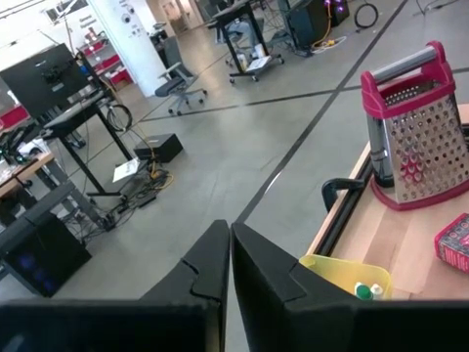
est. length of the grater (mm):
244
